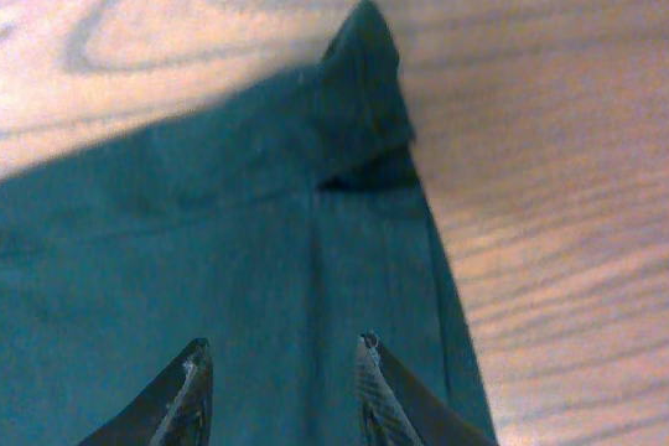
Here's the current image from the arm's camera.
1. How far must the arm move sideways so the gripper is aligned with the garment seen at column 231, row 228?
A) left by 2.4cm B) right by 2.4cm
A)
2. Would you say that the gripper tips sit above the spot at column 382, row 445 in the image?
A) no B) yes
B)
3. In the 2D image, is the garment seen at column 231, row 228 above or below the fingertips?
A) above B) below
A)
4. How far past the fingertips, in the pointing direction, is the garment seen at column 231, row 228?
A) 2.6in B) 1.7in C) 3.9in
C)
